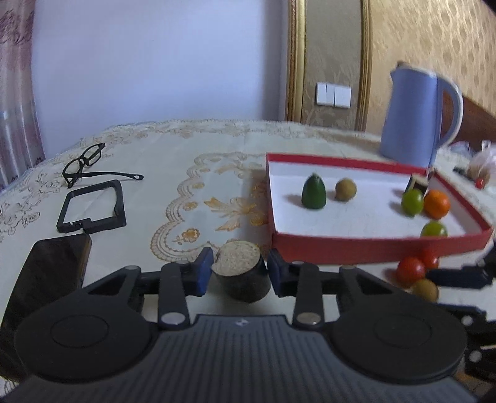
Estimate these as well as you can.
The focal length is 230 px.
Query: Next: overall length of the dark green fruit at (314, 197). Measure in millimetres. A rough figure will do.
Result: Approximately 42 millimeters
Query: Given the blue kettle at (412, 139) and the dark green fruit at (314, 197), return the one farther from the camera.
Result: The blue kettle
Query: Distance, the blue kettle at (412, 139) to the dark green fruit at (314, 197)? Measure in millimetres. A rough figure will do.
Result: Approximately 348 millimeters
